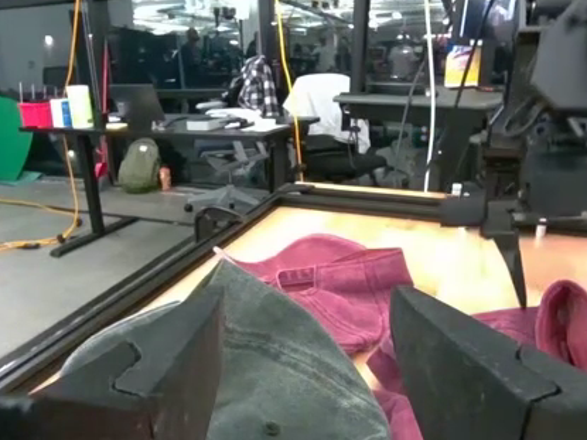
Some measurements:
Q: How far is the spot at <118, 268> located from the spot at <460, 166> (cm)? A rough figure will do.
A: ~163 cm
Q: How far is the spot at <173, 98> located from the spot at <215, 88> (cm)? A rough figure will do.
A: ~34 cm
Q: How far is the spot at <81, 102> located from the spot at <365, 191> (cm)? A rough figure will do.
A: ~183 cm
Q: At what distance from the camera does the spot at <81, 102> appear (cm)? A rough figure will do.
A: ~217 cm
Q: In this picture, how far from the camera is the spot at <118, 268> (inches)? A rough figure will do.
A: ~84 in
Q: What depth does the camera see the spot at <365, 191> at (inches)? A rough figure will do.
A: ~34 in
